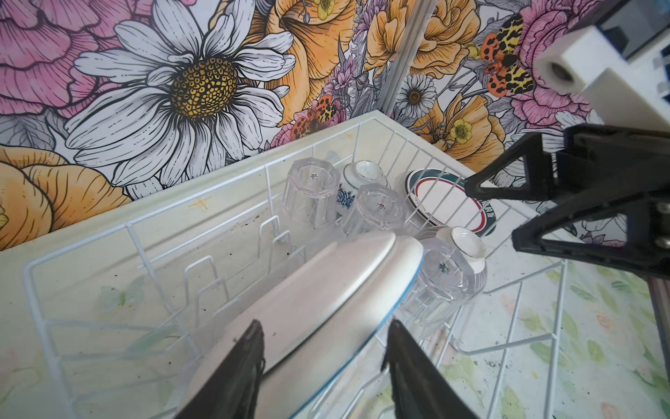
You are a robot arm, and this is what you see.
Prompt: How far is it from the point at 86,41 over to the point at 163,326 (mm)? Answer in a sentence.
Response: The straight-line distance between the point at 86,41 and the point at 163,326 is 286mm.

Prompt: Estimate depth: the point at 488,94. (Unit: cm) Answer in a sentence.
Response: From the lens, the point at 488,94 is about 59.5cm away.

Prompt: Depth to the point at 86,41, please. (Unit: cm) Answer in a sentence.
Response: From the viewpoint of this photo, the point at 86,41 is 23.7cm away.

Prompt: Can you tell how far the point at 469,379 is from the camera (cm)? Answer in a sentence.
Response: Looking through the camera, the point at 469,379 is about 28.5cm away.

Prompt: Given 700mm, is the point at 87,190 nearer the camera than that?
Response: Yes.

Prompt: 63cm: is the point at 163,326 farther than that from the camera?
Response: No.

